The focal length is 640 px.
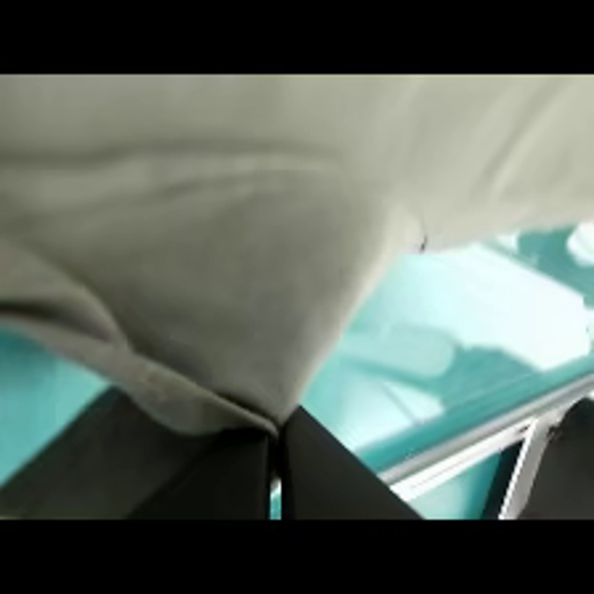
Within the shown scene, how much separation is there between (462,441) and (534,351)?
101 millimetres

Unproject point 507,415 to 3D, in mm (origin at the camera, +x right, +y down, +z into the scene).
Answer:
(204, 96, 564)

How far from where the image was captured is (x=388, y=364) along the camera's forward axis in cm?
41.1

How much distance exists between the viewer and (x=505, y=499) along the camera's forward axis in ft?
2.124

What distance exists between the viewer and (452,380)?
0.475 metres

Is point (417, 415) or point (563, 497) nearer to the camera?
point (417, 415)

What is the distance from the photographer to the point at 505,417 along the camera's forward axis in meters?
0.563

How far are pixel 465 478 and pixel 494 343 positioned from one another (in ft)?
0.471

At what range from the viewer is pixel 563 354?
0.587 m

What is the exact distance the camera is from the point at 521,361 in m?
0.537

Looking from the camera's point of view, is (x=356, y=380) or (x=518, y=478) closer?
(x=356, y=380)

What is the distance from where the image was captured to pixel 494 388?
1.724 feet

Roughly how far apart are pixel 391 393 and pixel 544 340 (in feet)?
0.649

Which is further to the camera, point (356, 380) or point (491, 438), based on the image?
point (491, 438)

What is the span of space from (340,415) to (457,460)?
0.186 m

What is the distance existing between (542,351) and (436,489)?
15.2cm

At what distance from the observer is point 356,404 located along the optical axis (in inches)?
16.02

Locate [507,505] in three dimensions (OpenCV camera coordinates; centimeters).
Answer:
(23.8, 20.4, 65.6)

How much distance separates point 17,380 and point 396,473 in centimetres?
31.1

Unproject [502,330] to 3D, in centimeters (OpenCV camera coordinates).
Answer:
(17.4, 1.8, 49.2)

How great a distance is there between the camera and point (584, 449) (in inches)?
25.94
